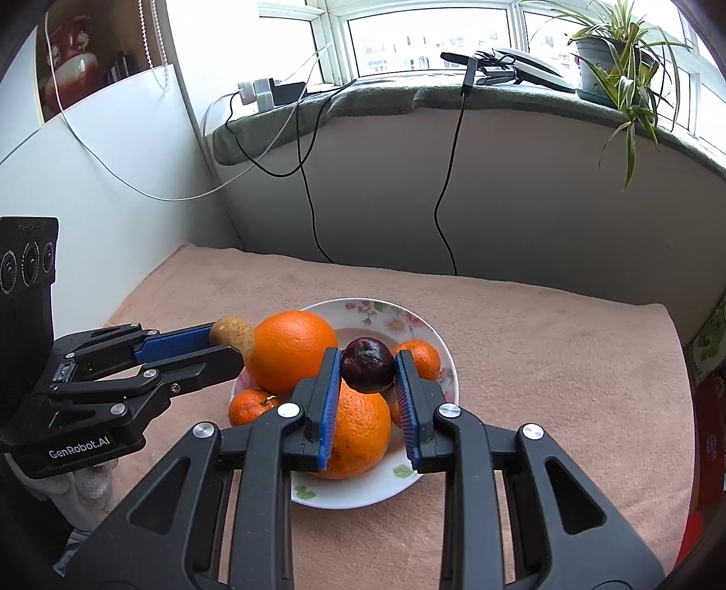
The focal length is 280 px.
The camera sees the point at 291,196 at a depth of 482 millimetres.
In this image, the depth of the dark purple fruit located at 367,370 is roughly 109 millimetres.
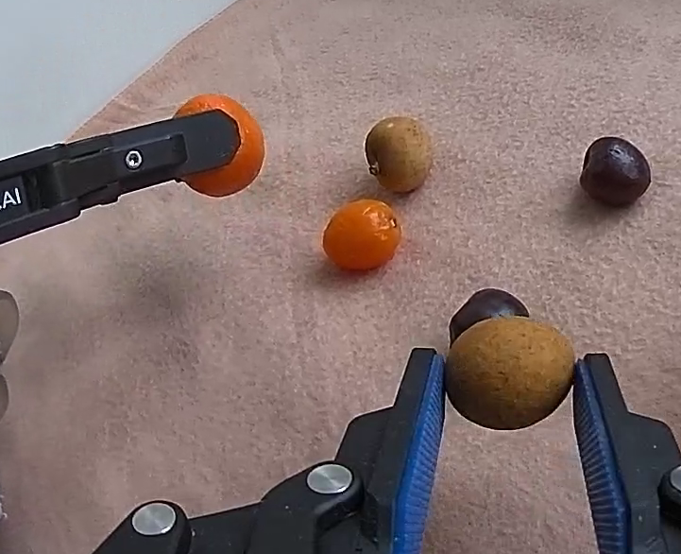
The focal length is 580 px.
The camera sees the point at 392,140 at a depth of 215 millimetres.
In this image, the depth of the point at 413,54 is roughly 280 millimetres.
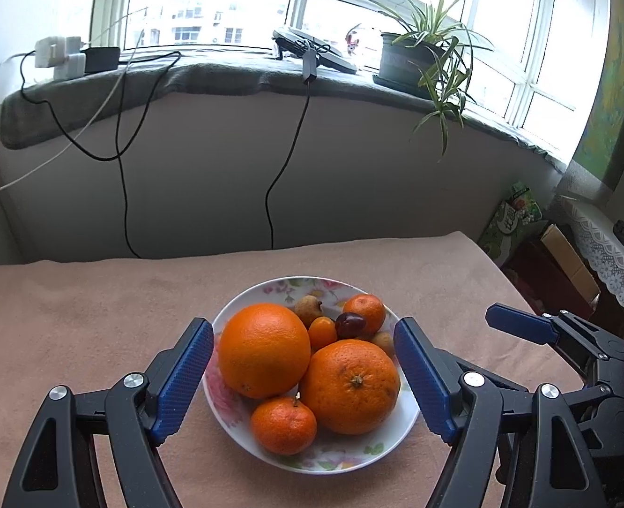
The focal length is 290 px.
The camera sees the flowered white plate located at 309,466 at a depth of 150 millimetres.
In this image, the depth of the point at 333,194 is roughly 497 millimetres.
